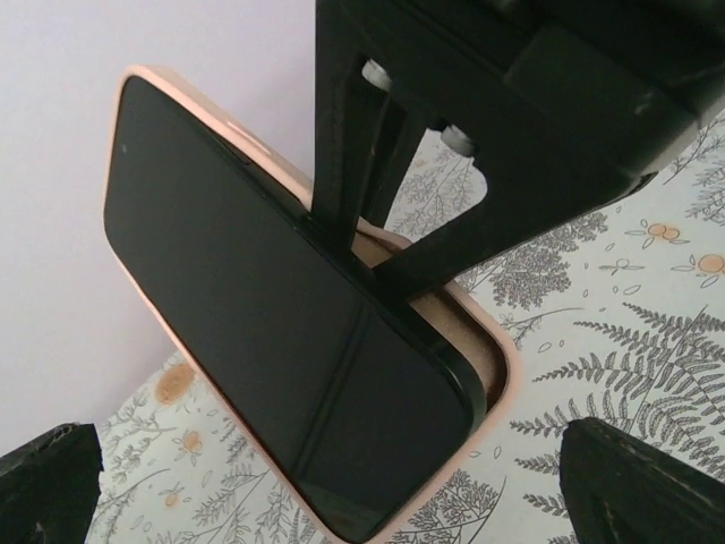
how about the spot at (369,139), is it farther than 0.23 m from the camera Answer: No
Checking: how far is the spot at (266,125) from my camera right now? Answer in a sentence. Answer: The camera sees the spot at (266,125) at a depth of 0.418 m.
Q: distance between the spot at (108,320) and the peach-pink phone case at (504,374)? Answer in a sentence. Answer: Measured in 3D, the distance from the spot at (108,320) to the peach-pink phone case at (504,374) is 0.360 m.
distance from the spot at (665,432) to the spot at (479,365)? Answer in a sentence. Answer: In the real scene, the spot at (665,432) and the spot at (479,365) are separated by 0.178 m, point to point.
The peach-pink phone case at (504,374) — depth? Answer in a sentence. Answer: The peach-pink phone case at (504,374) has a depth from the camera of 0.113 m.
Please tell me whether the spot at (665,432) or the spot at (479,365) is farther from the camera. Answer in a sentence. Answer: In terms of distance to the camera, between the spot at (665,432) and the spot at (479,365) the larger belongs to the spot at (665,432).
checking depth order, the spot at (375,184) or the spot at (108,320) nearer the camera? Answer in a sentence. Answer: When the spot at (375,184) and the spot at (108,320) are compared by distance to the camera, the closer is the spot at (375,184).
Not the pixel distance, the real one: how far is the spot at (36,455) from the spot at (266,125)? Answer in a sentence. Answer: Measured point to point, the spot at (36,455) and the spot at (266,125) are 0.380 m apart.
